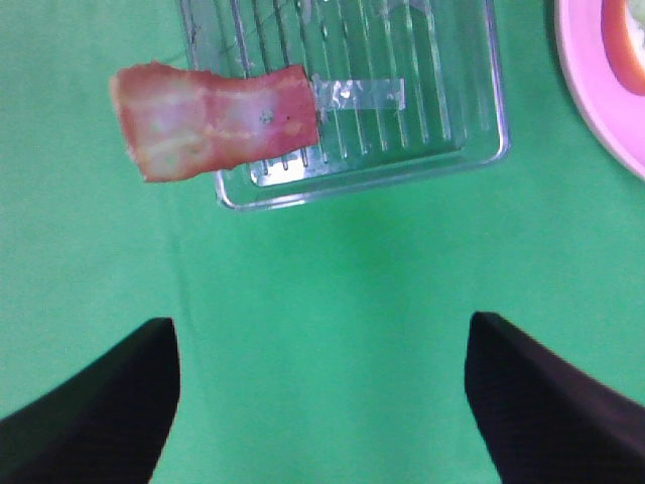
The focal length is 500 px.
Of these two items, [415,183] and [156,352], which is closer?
[156,352]

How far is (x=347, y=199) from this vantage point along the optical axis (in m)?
0.273

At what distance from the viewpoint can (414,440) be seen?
0.290 metres

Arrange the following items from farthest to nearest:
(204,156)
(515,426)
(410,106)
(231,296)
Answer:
(231,296) → (410,106) → (204,156) → (515,426)

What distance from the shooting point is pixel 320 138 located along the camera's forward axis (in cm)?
26.7

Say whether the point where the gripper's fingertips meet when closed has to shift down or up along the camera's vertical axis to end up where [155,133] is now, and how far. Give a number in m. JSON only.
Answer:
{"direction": "up", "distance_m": 0.064}

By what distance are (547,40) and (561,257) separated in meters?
0.114

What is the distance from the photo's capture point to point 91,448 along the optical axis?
3.05 inches

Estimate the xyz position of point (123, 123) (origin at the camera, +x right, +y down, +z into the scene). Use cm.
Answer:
(-7.1, -3.5, 18.0)

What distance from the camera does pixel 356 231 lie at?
10.82 inches

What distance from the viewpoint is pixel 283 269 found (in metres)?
0.280

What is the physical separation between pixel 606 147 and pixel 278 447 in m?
0.241

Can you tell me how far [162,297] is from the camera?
0.937 ft

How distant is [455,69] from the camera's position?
10.14 inches

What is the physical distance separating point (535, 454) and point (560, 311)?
0.683ft

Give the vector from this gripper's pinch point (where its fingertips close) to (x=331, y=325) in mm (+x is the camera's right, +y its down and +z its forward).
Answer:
(6, 28, 162)

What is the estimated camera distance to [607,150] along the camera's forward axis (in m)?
0.262

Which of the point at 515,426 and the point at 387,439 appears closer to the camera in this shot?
the point at 515,426

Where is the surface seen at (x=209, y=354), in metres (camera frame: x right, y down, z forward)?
(-0.065, 0.078, 0.289)

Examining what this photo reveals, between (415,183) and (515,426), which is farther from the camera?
(415,183)

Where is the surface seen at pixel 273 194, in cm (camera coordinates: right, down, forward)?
(-2.6, -1.4, 27.4)

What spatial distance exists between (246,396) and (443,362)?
11.6 centimetres

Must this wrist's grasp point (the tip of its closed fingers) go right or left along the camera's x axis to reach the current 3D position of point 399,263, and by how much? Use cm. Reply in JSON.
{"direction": "right", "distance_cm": 4.4}

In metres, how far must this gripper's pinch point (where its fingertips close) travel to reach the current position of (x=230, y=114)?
0.155

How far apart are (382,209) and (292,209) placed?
49mm

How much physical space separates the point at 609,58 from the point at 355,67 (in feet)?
0.410

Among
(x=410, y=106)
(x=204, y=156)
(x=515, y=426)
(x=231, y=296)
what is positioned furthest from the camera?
(x=231, y=296)
